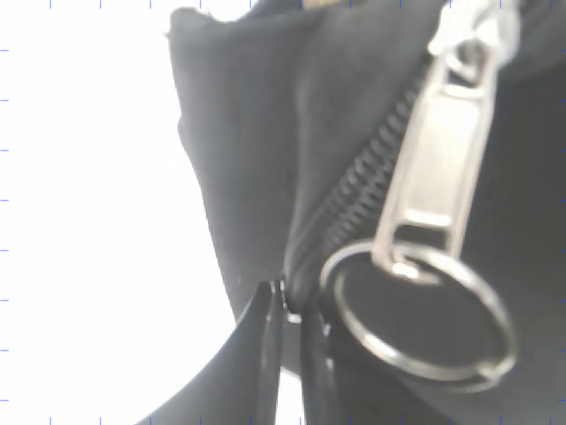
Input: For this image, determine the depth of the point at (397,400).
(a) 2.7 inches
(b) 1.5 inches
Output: (a)
